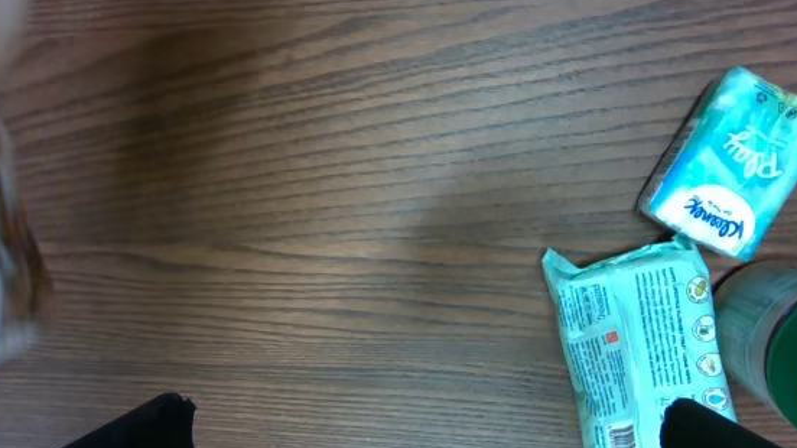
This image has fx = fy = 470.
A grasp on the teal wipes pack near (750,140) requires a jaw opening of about 5 centimeters.
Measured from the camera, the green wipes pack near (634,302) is 22 centimeters away.
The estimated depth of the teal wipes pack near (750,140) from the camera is 21 centimeters.
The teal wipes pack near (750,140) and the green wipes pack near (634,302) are 9 centimeters apart.
